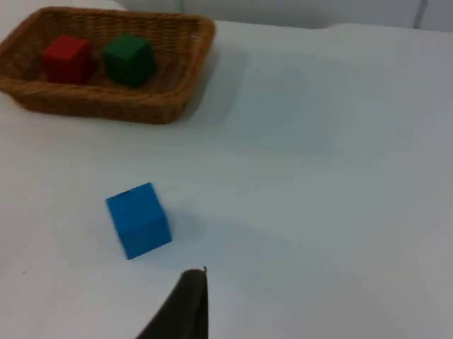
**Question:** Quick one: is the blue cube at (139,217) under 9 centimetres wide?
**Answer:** yes

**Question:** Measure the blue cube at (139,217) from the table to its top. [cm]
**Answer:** 4.9 centimetres

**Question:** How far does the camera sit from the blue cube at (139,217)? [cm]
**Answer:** 42.3 centimetres

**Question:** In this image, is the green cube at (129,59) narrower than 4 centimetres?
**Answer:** no

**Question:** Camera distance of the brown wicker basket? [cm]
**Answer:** 65.0 centimetres

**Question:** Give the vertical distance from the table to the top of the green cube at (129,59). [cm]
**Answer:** 6.3 centimetres

